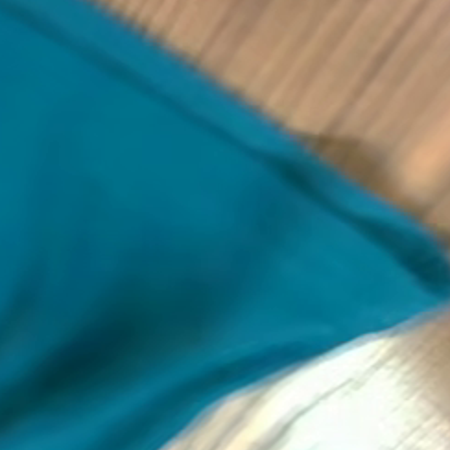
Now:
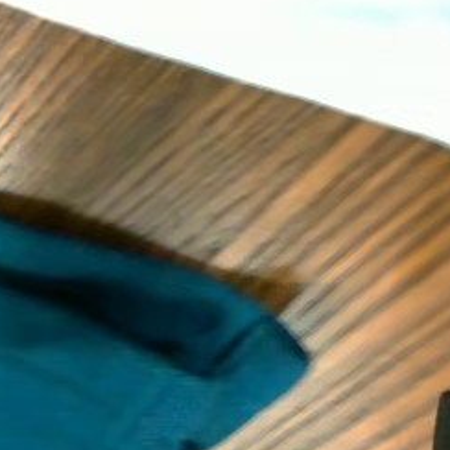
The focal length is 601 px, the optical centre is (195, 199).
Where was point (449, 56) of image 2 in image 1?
out of view
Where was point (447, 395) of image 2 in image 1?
on the gripper
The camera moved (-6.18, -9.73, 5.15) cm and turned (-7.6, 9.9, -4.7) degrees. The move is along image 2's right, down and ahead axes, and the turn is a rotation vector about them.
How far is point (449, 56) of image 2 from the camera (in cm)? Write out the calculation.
In image 1: out of view, so can't triangulate
Depth ≈ 8.5 cm
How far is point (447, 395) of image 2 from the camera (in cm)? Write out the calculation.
In image 1: it moves with the camera, so can't triangulate
Depth ≈ 9.4 cm
